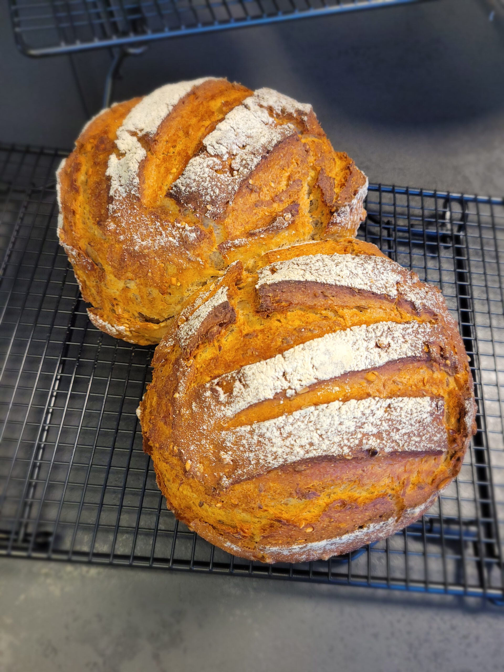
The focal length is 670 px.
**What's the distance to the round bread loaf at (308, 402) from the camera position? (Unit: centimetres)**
39.9 cm

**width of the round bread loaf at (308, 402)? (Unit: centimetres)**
21.0 cm

